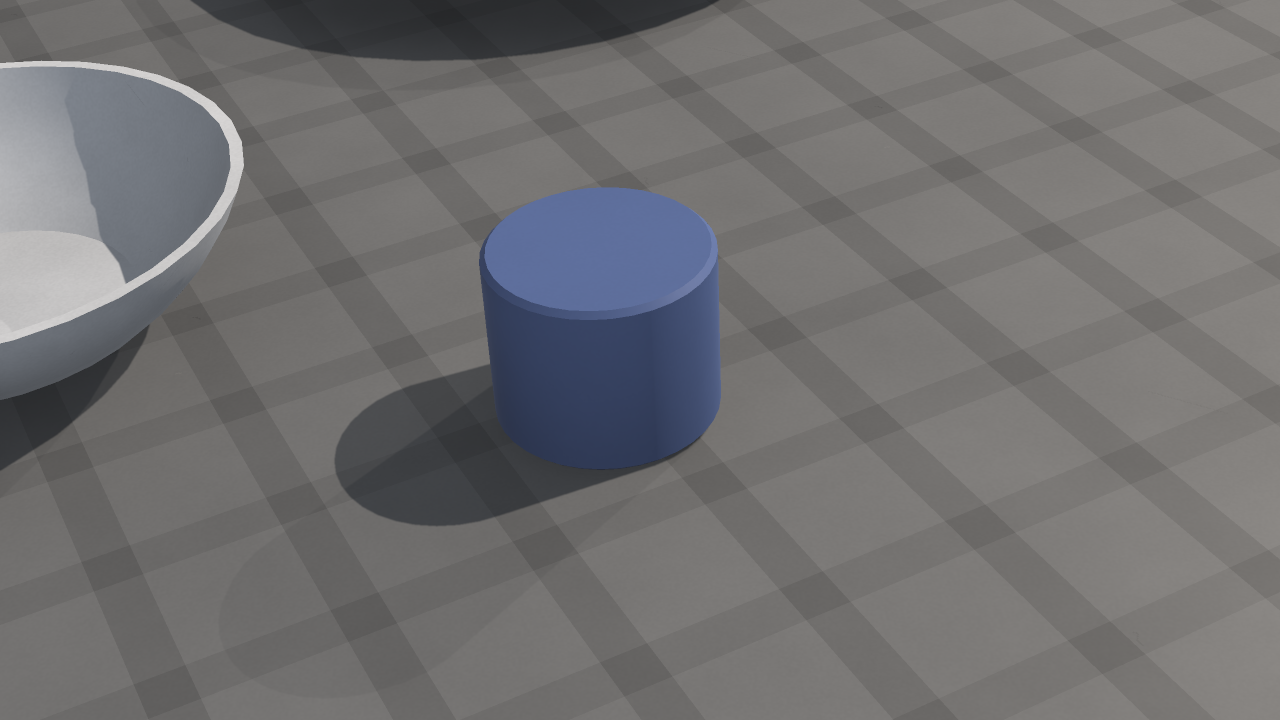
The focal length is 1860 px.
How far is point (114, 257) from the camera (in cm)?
45.3
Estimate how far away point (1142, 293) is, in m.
0.430
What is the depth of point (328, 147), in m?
0.501
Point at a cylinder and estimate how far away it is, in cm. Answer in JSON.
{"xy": [603, 326], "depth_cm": 36.3}
